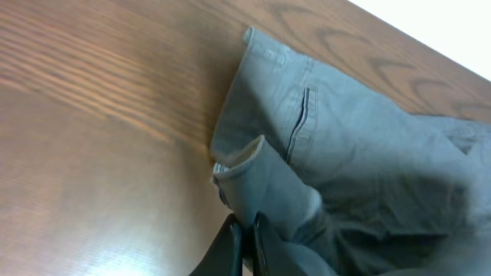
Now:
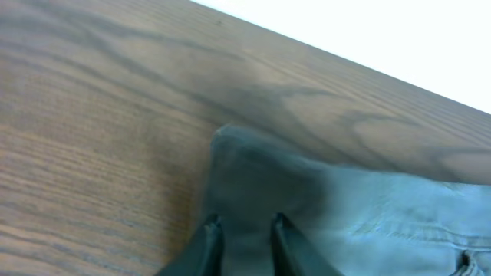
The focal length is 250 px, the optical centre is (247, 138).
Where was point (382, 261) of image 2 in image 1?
[327, 113]
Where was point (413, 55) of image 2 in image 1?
out of view
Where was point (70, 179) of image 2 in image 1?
[156, 41]
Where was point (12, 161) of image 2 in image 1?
[123, 26]
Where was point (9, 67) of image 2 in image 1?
out of view
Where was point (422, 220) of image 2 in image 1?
[356, 97]
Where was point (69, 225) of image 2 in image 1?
[158, 64]
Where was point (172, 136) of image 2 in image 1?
[211, 25]
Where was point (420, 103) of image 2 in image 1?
[375, 29]
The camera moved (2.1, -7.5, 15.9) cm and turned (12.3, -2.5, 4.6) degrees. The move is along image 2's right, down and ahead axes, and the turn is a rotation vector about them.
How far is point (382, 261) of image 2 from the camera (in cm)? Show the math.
Match in image 1: (327, 113)
Lens distortion: small
Corrected for the turn = (327, 113) rotated by (-12.3, 2.5, -4.6) degrees = (339, 160)
Shift in y = 160 − 261 = -101 px
Pixels from centre = 160 − 138 = 22 px
Depth = (focal length × move down − pixels from centre × move ahead) / shift = (250 × (-7.5) − 22 × 15.9) / (-101) = (-1875 − 349.8) / (-101) = -2224.8 / (-101) = 22.0 cm
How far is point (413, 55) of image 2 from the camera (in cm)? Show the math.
Match in image 1: out of view, so can't triangulate
Depth ≈ 29.4 cm
